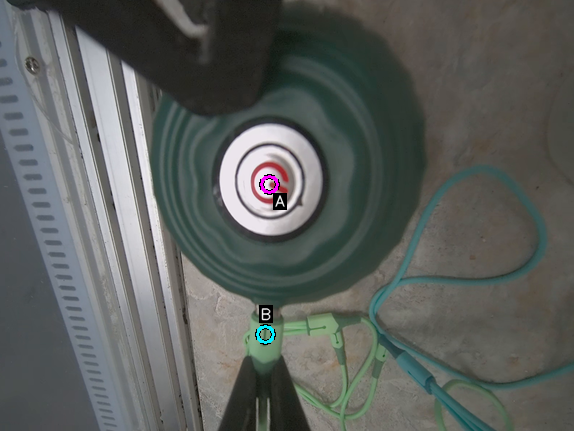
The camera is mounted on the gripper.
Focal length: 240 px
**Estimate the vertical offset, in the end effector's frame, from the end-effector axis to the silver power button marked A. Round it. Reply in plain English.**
Offset is 7 centimetres up.

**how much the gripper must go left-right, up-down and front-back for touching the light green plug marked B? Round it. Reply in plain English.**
Go 0 centimetres to the right, 2 centimetres up and 1 centimetre back.

